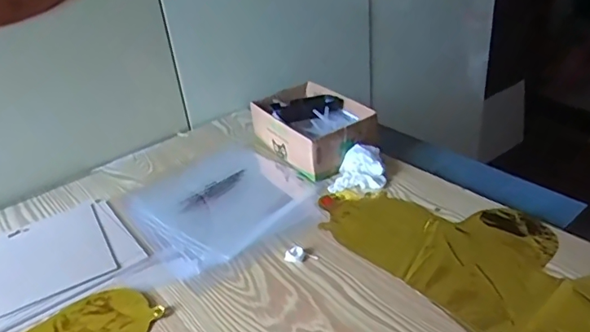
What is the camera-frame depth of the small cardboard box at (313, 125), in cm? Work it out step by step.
Opposite edges: (254, 131), (377, 131)
True span parallel to the image plane ~ 19.5 cm
Apparent span = 377 - 254 = 123 px
Focal length ~ 500 px
Depth = focal length * true span / apparent span = 500 * 19.5 / 123 = 79.3 cm
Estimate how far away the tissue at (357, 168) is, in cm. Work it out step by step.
Opposite edges: (329, 185), (385, 185)
True span parallel to the image plane ~ 7.9 cm
Apparent span = 385 - 329 = 56 px
Depth = focal length * true span / apparent span = 500 * 7.9 / 56 = 70.5 cm
